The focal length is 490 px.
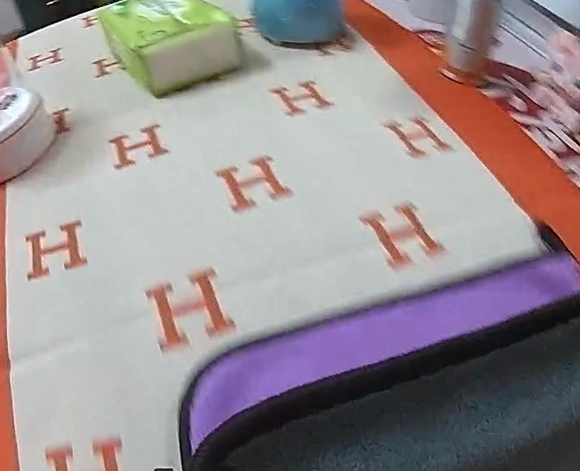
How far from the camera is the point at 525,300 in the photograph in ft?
0.93

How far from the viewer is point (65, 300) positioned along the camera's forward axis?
28.9cm

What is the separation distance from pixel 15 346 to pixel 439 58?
49.2 centimetres

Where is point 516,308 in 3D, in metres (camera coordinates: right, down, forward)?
(0.144, 0.037, 0.281)

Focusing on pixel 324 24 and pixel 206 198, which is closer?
pixel 206 198

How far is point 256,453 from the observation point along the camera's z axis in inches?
4.81

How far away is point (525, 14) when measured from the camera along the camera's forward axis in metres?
0.53

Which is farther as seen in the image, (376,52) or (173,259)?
(376,52)

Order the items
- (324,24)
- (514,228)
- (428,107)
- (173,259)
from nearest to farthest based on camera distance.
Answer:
(173,259) → (514,228) → (428,107) → (324,24)

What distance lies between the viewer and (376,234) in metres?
0.32

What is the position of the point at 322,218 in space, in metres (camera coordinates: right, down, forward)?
(0.022, -0.012, 0.332)

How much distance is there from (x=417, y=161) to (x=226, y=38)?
20.7cm

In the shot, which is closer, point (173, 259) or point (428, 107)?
point (173, 259)

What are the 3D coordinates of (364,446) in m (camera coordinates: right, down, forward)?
(0.024, 0.060, 0.132)

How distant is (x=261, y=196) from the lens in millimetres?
346

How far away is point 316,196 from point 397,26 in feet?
1.09

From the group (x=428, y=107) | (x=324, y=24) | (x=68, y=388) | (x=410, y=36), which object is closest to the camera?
(x=68, y=388)

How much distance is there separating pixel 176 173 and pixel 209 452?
0.28m

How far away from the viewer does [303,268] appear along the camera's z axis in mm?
304

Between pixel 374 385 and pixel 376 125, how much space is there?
30.9 cm

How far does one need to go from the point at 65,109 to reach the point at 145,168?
15.3 cm

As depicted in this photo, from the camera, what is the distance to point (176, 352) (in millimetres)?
264

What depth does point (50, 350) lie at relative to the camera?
26.4 cm
